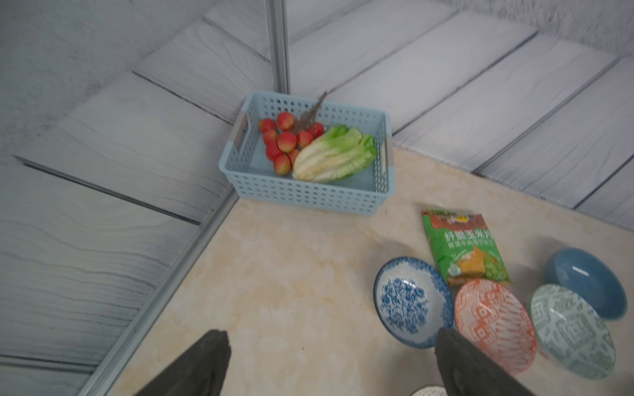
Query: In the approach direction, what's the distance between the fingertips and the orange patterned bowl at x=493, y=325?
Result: 16.8 cm along the approach axis.
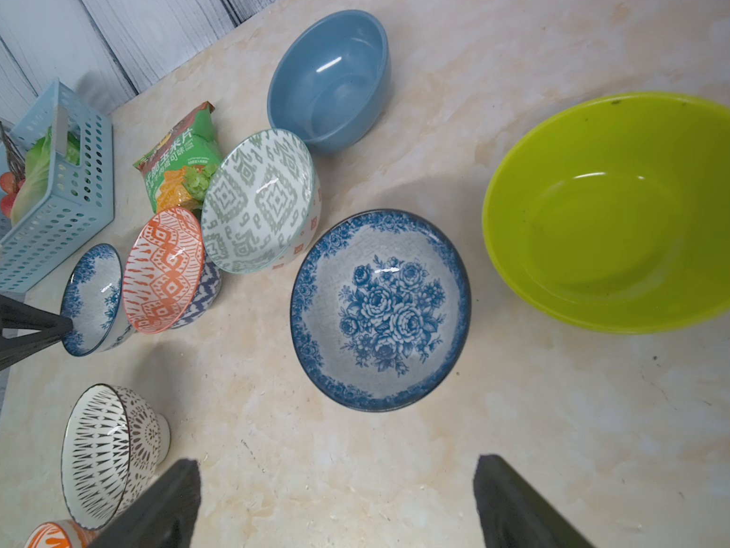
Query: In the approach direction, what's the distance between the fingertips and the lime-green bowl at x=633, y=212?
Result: 11.3 cm along the approach axis.
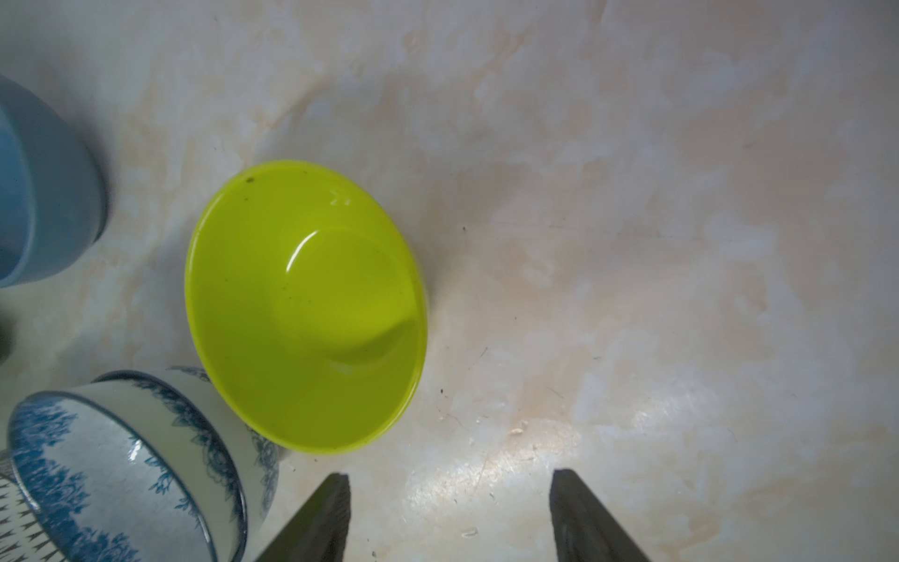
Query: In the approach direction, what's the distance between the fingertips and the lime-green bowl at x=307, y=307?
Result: 8.9 cm along the approach axis.
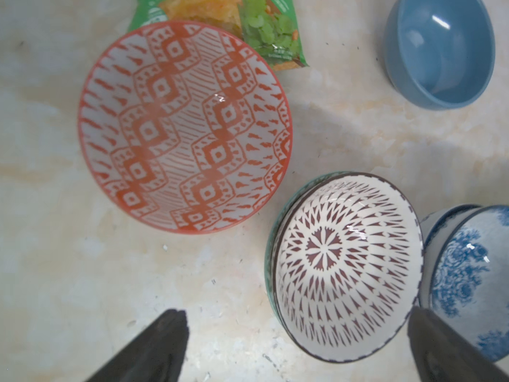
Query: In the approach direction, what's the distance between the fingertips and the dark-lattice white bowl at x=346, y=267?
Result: 8.3 cm along the approach axis.
